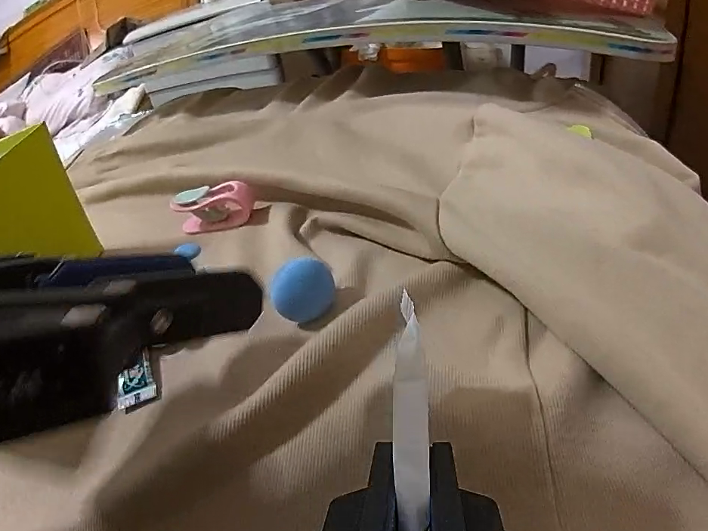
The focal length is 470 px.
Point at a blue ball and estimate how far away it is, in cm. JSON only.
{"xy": [301, 288], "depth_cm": 17.8}
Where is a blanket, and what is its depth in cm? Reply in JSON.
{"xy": [607, 387], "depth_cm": 15.1}
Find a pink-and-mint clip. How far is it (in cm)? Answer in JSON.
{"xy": [225, 205], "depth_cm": 23.9}
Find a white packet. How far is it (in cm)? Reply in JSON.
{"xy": [410, 387], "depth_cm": 11.1}
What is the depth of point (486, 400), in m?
0.153
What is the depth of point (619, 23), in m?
0.283
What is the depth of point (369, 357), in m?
0.172
